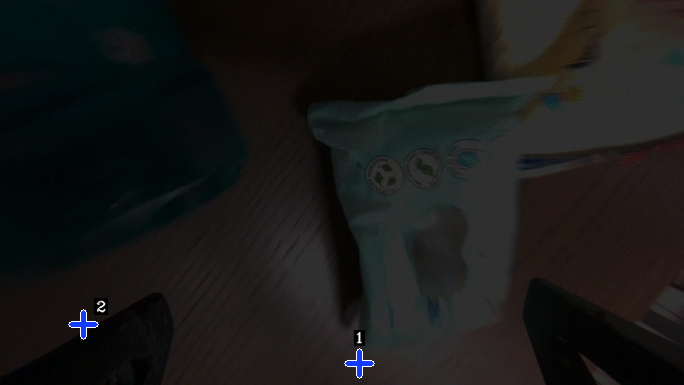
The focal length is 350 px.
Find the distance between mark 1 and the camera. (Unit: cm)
19.6 centimetres
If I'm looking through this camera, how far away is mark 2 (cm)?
12.8 centimetres
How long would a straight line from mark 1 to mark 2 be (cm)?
13.6 centimetres
